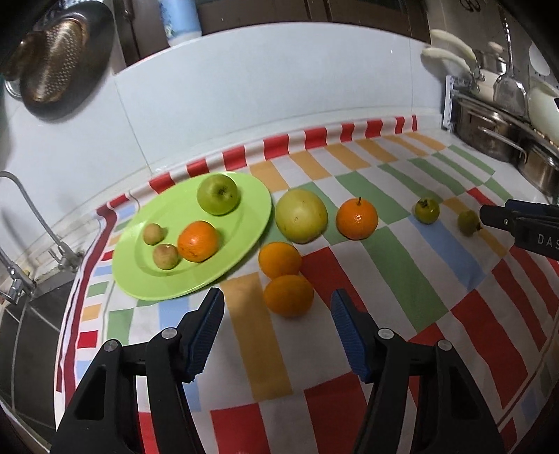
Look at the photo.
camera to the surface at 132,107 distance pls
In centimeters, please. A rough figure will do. Roughly 24 centimeters from the viewpoint.
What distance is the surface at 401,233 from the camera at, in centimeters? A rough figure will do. Estimated at 19 centimeters.
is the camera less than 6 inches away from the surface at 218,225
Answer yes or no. no
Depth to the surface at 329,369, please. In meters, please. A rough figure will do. The surface at 329,369 sits about 0.12 meters away.
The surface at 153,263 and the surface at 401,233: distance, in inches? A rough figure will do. Straight line: 11 inches.
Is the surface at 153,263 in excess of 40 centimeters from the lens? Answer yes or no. no
